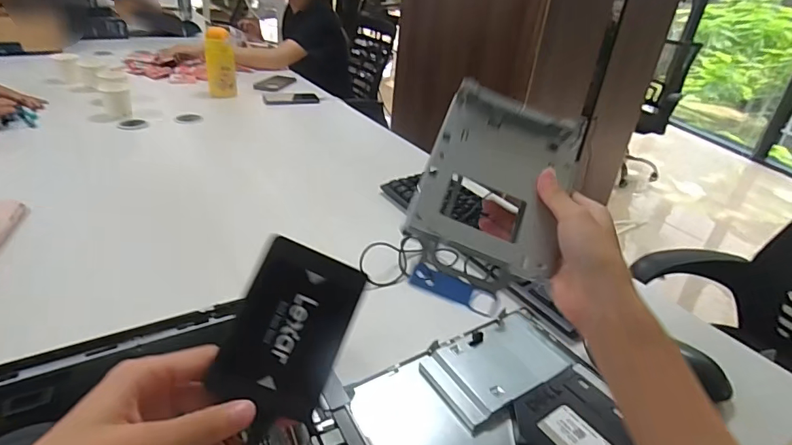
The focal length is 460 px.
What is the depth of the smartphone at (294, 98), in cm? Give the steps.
Edges: (262, 98), (319, 98)
True size across the line of sight ≈ 16.9 cm
Apparent size = 319 - 262 = 57 px
Depth = focal length * true size / apparent size = 460 * 16.9 / 57 = 136.4 cm
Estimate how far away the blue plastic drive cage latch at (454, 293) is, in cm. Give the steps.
Edges: (412, 271), (499, 309)
True size across the line of sight ≈ 8.3 cm
Apparent size = sqrt((499 - 412)^2 + (309 - 271)^2) = 95 px
Depth = focal length * true size / apparent size = 460 * 8.3 / 95 = 40.2 cm
